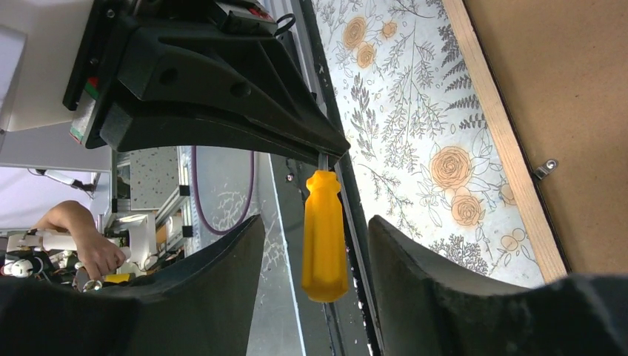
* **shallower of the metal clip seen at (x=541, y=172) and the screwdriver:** screwdriver
